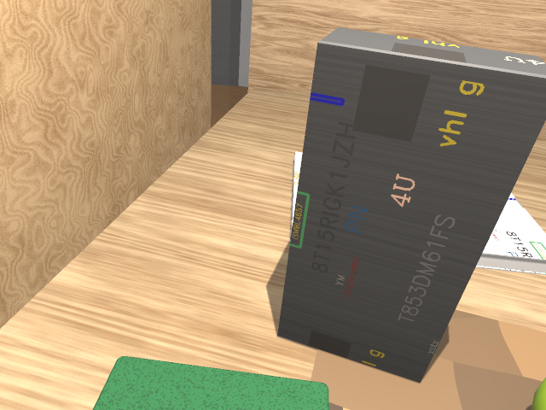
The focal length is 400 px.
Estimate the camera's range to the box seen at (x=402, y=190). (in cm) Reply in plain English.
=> The distance between the camera and the box seen at (x=402, y=190) comes out to 17.3 cm.
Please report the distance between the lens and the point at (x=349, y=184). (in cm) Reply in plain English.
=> In this image, the depth of the point at (x=349, y=184) is roughly 18.0 cm.
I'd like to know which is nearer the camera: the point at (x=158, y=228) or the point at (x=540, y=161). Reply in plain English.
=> Between the point at (x=158, y=228) and the point at (x=540, y=161), the one more in the foreground is the point at (x=158, y=228).
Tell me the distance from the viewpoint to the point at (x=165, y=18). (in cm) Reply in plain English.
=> The scene depth at the point at (x=165, y=18) is 51.7 cm.
